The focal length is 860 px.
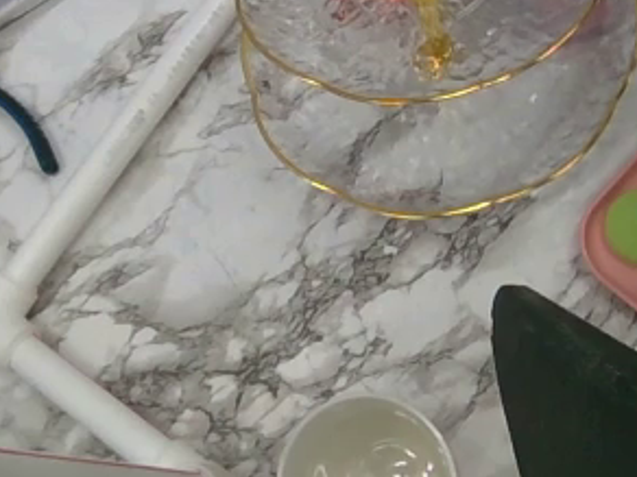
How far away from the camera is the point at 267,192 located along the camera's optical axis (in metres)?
0.552

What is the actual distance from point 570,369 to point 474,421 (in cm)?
38.7

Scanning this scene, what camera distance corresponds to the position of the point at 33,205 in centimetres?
58.4

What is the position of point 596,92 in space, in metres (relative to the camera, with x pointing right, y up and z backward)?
(0.169, 0.089, -0.523)

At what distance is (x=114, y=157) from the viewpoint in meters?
0.557

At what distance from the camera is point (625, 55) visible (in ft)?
1.712

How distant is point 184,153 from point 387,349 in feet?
0.623

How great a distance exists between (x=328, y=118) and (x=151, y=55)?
142 mm

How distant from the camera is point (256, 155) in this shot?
0.560 meters

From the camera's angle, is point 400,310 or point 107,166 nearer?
point 400,310

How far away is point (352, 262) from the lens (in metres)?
0.526

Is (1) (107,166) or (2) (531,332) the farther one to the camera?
(1) (107,166)

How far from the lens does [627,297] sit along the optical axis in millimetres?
480

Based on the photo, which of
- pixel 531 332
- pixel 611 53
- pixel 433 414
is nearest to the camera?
pixel 531 332

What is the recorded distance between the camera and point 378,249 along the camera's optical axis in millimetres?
525

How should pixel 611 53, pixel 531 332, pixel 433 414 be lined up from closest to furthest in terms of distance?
pixel 531 332 → pixel 433 414 → pixel 611 53

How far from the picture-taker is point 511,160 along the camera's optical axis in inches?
20.61

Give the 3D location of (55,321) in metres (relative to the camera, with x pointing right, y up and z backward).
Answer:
(-0.173, -0.054, -0.557)

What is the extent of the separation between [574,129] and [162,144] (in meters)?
0.267

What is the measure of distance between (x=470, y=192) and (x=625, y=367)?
16.68 inches

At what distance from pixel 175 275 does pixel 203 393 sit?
7.8cm

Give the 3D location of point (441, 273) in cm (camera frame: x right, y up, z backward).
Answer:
(7.2, -2.0, -51.3)

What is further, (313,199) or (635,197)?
(313,199)
